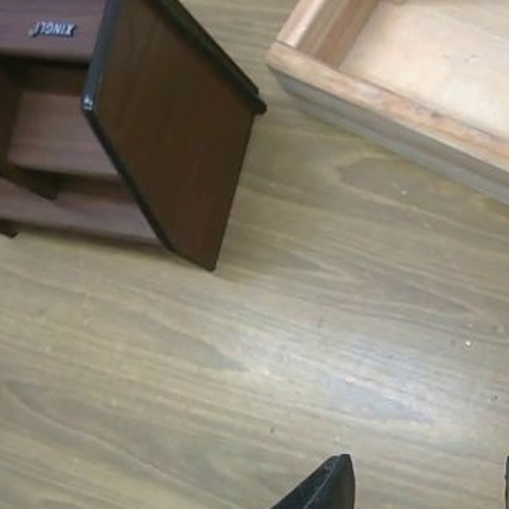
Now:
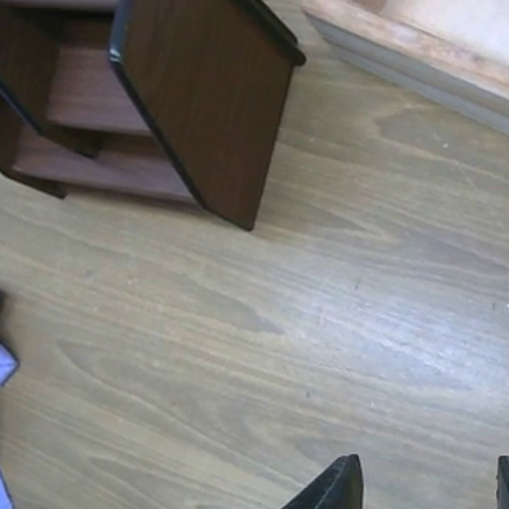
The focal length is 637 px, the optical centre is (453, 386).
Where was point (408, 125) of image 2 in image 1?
[367, 172]
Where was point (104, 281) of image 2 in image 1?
[58, 321]
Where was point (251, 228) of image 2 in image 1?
[213, 268]
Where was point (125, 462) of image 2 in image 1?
[80, 503]
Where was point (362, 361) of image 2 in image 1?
[326, 396]
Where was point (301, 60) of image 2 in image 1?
[261, 109]
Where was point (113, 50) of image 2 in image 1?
[87, 100]
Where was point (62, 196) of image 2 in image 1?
[12, 235]
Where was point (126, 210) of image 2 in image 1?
[82, 250]
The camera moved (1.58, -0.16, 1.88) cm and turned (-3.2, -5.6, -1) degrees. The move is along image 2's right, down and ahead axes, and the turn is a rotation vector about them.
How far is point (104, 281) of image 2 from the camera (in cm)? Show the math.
In image 1: (58, 321)
Lens distortion: too large to triangulate
Estimated depth ≈ 47.0 cm
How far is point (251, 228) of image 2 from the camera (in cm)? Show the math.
In image 1: (213, 268)
Lens distortion: small
Without the rotation = (213, 268) rotated by (3.2, 5.6, 1) degrees = (282, 231)
Parallax in x = 282 − 251 = 31 px
Pixels from centre = 282 − 453 = -171 px
Depth = (focal length × move right − pixels from centre × move ahead) ÷ parallax = (637 × 1.58 − (-171) × 1.88) ÷ 31 = (1006.46 − (-321.48)) ÷ 31 = 1327.94 ÷ 31 = 42.8 cm
